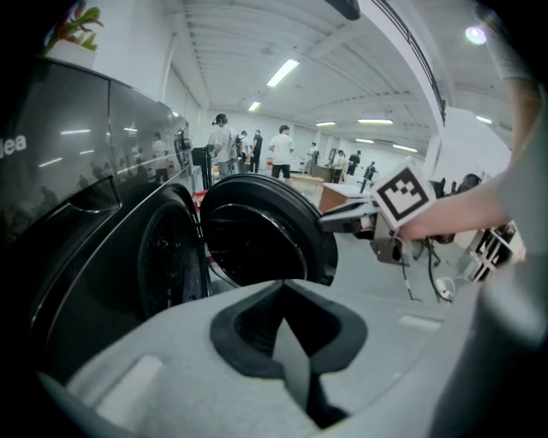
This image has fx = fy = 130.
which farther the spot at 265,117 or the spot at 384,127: The spot at 265,117
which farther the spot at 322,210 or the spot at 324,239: The spot at 322,210
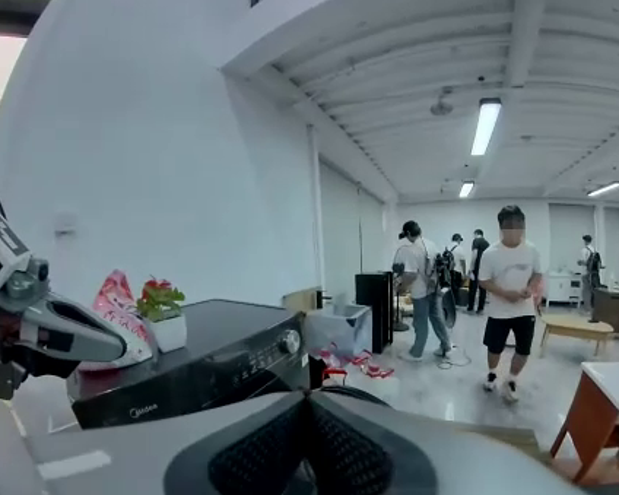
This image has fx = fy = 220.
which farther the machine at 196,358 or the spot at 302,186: The spot at 302,186
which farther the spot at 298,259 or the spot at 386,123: The spot at 386,123
